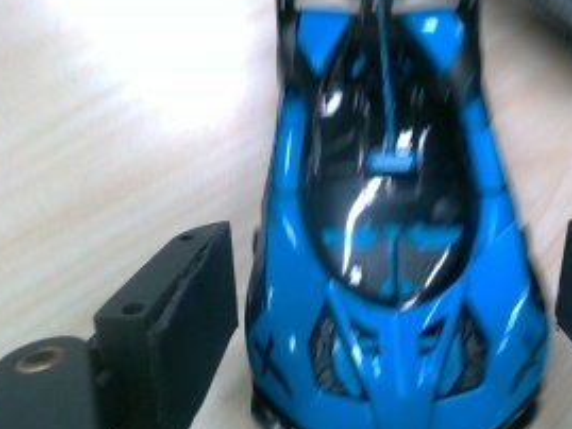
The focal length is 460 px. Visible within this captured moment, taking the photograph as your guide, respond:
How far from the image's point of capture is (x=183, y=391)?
0.071m

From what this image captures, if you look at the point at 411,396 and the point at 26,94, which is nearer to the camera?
the point at 411,396

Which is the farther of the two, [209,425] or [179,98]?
[179,98]

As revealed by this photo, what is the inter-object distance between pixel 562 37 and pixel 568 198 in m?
0.086

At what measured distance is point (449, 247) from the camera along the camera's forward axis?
0.103 metres

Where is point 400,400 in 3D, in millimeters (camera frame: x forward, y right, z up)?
(90, 23, -37)

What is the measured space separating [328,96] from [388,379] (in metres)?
0.075

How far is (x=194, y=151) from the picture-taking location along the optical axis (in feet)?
0.531

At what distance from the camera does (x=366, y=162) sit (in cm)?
11.2

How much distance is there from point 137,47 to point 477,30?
0.437ft

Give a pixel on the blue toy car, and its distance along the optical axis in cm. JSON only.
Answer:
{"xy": [390, 230], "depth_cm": 10.6}

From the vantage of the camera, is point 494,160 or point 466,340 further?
point 494,160

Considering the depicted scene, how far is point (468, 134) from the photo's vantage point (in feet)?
0.394

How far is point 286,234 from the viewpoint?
0.361 feet

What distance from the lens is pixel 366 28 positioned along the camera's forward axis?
0.476 ft

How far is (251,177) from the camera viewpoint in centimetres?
15.3

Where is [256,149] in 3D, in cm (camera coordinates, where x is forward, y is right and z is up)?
(15.9, -0.9, 2.2)

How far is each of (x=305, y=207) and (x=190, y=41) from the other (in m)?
0.116
